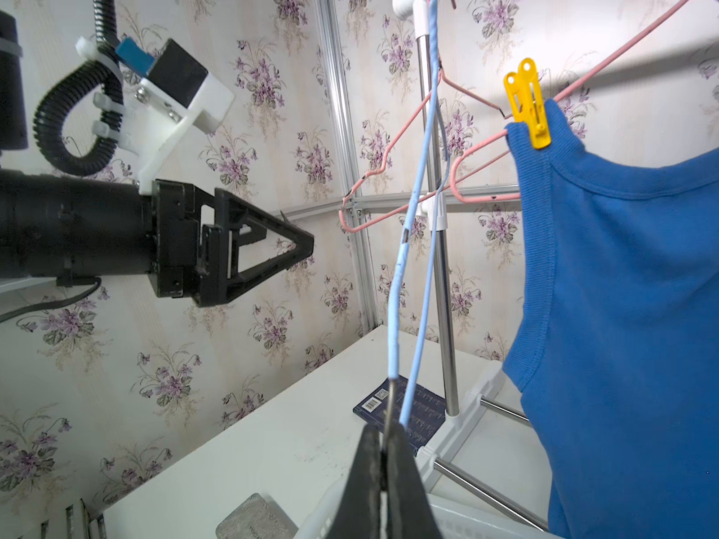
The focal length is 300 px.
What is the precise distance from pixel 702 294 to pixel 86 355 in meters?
0.867

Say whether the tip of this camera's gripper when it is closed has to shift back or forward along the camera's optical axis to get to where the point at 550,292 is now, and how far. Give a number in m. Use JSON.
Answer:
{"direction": "forward", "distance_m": 0.121}

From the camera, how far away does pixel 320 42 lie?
80.9 centimetres

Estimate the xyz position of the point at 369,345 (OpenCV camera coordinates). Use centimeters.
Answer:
(3.3, 20.6, 88.0)

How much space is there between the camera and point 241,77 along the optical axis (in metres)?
0.695

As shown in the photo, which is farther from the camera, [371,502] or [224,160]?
[224,160]

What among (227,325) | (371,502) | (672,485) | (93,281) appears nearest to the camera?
(371,502)

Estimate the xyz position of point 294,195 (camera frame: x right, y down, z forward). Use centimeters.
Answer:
(-16.9, -18.2, 81.2)

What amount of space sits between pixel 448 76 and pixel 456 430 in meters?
0.667

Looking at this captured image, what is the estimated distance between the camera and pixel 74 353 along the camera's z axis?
56.2cm

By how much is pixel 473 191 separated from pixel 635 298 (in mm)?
413

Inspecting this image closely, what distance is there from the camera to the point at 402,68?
71.4 centimetres

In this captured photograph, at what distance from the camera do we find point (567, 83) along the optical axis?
50.5 centimetres

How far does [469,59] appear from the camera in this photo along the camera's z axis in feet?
1.993

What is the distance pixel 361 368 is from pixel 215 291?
0.642 meters

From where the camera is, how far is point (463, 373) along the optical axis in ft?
2.277

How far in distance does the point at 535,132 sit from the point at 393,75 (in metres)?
0.645

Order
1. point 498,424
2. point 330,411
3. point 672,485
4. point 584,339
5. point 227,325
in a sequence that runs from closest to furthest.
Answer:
point 584,339, point 672,485, point 498,424, point 330,411, point 227,325

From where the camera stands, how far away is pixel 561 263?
21.4 centimetres

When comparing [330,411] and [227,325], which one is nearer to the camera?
[330,411]

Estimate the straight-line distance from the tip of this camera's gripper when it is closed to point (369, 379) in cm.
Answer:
67.5

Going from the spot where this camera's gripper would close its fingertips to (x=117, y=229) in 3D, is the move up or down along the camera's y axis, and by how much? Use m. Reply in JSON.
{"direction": "up", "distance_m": 0.072}

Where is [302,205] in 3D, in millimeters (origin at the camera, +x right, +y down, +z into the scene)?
(-144, -157, 797)

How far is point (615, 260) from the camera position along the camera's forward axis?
236mm

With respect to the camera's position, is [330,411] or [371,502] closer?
[371,502]

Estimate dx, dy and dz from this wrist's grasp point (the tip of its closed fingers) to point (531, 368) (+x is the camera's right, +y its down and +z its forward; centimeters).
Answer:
(12.9, 2.3, 13.6)

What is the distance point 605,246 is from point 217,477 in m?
0.670
